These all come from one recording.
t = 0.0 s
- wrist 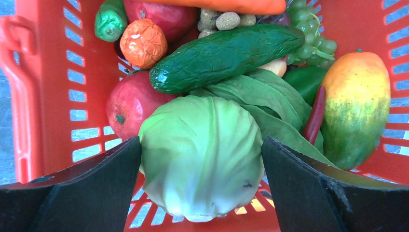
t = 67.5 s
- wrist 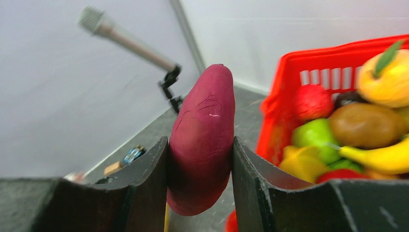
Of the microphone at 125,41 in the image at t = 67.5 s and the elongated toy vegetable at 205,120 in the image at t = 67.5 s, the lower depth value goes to the elongated toy vegetable.
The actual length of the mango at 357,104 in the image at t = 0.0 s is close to 112 millimetres.
